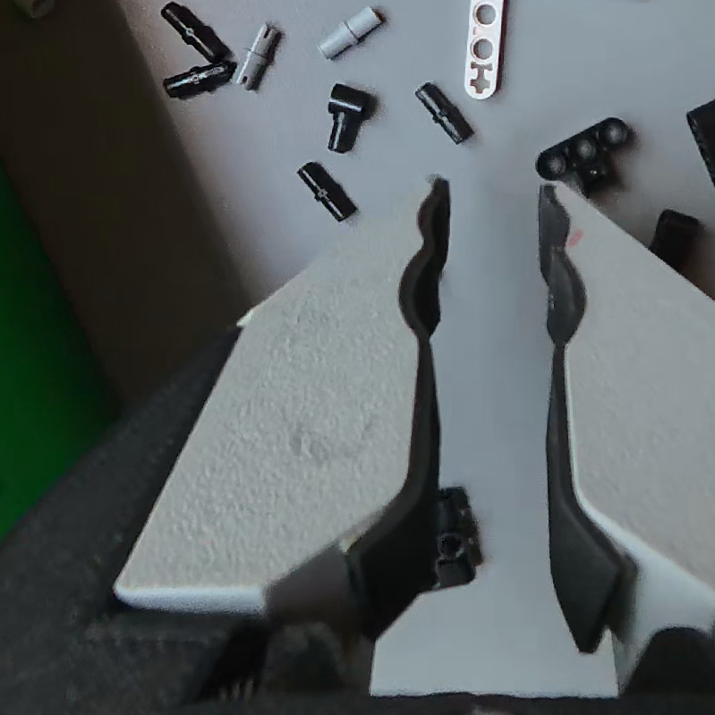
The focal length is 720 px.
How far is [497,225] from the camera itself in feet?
0.573

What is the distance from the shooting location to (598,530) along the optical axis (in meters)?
0.069

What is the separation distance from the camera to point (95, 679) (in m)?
0.067

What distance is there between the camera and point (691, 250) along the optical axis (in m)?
0.166

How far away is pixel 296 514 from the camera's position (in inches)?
3.00

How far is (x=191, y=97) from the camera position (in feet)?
0.592
